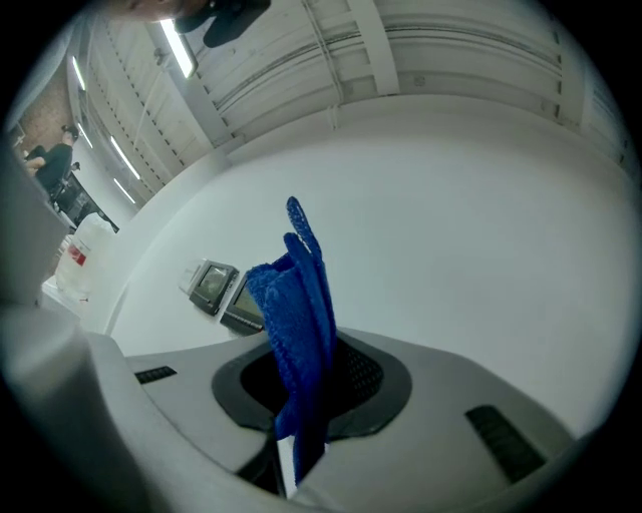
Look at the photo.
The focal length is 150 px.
**Question:** Which is farther from the spot the photo was taken from, the spot at pixel (x=238, y=178) or the spot at pixel (x=189, y=184)?
**Answer:** The spot at pixel (x=189, y=184).

**Question:** Which is closer to where the photo was taken from, the spot at pixel (x=276, y=220) or the spot at pixel (x=199, y=312)?
**Answer:** The spot at pixel (x=199, y=312).

**Question:** Distance between the spot at pixel (x=234, y=166) and the spot at pixel (x=238, y=178) please
Report lengths in cm.
**Answer:** 66.0 centimetres.

**Question:** Estimate the true distance between the spot at pixel (x=184, y=208) and the spot at pixel (x=378, y=201). Report lengths in cm.
**Answer:** 140.8 centimetres.

**Question:** Checking: how far is the spot at pixel (x=378, y=201) from my camera right now? Report lengths in cm.
**Answer:** 22.8 centimetres.

**Question:** Distance, the spot at pixel (x=189, y=184) to the spot at pixel (x=276, y=220)? Report lengths in cm.
**Answer:** 148.2 centimetres.

**Question:** Need the closer of the spot at pixel (x=184, y=208) and the spot at pixel (x=234, y=166) to the camera.
**Answer:** The spot at pixel (x=184, y=208).

